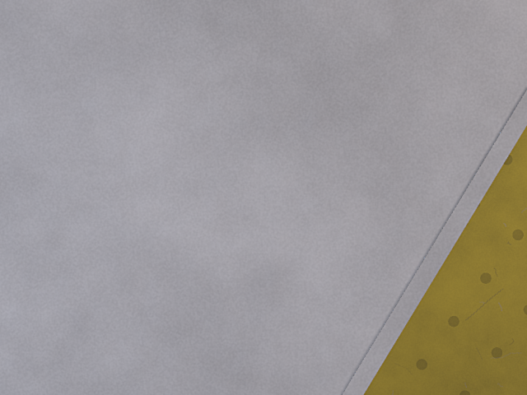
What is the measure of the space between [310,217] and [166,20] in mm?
80

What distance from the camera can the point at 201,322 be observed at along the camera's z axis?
47.2cm

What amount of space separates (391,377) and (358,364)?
1.934 feet

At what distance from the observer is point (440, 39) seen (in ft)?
1.531

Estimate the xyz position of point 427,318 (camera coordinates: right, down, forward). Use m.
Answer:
(0.121, 0.090, 1.051)

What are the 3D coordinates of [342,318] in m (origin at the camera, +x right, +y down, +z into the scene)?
(0.026, 0.040, 0.472)

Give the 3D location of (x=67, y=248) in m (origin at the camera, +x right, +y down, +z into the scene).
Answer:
(-0.065, 0.017, 0.471)

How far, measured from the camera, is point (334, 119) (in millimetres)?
468

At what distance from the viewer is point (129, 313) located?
47.2 cm

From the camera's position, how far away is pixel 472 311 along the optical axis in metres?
1.051

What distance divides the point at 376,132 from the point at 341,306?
59 millimetres

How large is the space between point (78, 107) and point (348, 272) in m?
0.104

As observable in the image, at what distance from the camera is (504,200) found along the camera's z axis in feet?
3.432

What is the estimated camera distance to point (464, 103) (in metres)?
0.468

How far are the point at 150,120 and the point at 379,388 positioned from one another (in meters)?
0.621

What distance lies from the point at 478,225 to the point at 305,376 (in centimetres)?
59.3

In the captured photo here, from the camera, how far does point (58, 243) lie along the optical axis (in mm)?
471

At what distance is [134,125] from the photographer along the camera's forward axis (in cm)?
46.9
